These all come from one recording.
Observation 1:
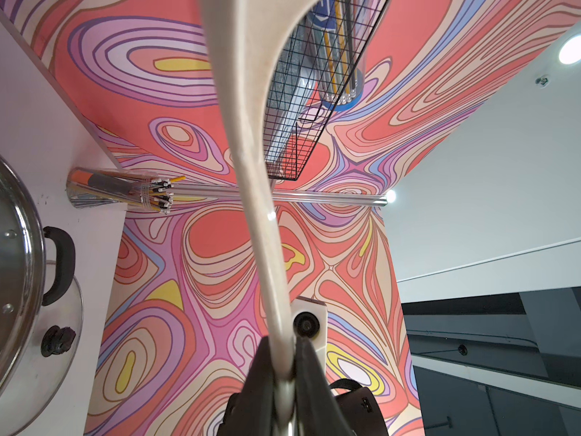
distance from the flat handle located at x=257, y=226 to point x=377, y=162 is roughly 0.84 metres
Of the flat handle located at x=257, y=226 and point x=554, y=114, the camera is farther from point x=554, y=114.
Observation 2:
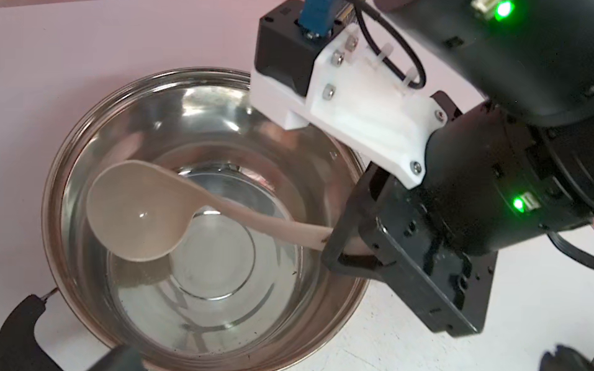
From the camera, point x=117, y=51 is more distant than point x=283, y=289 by 0.08 metres.
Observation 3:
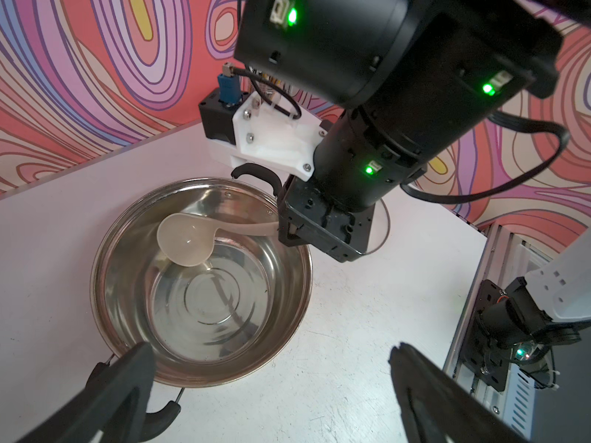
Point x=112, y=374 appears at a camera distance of 0.07 metres.
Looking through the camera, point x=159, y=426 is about 0.20 metres away.
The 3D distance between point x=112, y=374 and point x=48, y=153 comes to 0.57 metres.
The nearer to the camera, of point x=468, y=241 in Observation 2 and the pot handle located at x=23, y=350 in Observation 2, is point x=468, y=241 in Observation 2.
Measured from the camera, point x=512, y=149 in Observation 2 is 0.15 metres away.
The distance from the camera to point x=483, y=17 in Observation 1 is 0.44 metres.
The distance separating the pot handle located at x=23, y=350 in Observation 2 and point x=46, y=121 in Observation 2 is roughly 0.27 metres.
